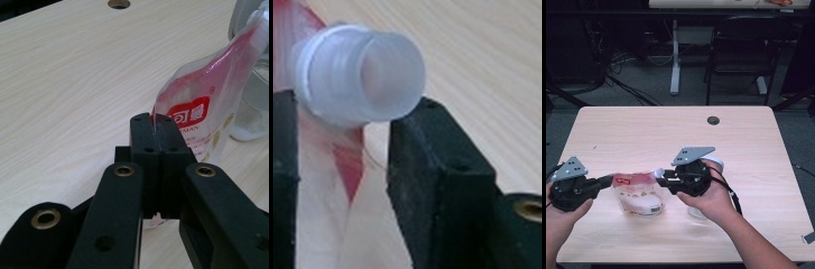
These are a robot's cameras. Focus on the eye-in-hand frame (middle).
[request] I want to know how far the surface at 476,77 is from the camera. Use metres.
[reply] approx. 0.36 meters
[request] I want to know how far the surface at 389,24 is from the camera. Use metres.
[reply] approx. 0.38 meters
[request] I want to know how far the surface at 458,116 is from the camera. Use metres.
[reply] approx. 0.34 meters
